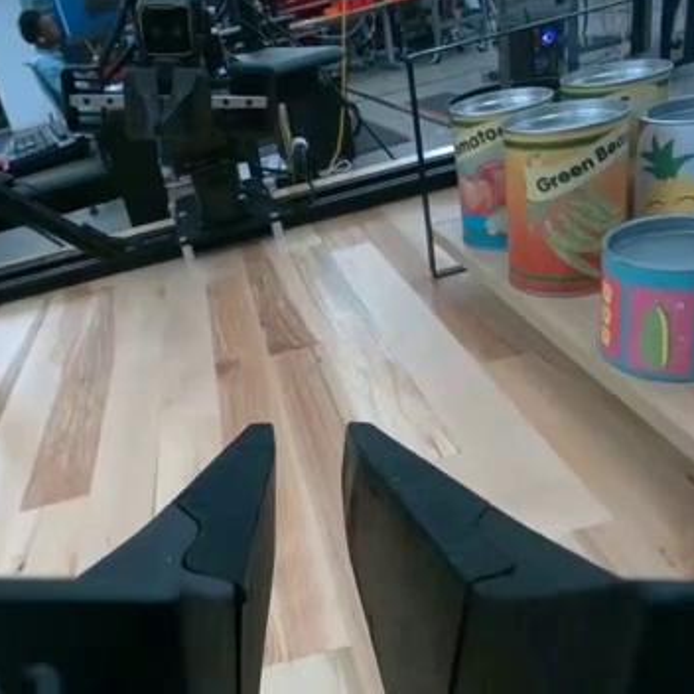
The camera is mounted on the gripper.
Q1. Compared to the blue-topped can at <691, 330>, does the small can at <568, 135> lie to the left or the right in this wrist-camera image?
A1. Left.

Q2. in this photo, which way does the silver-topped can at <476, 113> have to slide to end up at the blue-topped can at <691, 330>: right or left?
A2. Right.

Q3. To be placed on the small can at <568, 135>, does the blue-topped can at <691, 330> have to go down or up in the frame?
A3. Up.

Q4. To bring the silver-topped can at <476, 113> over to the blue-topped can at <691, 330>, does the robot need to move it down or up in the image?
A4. Down.

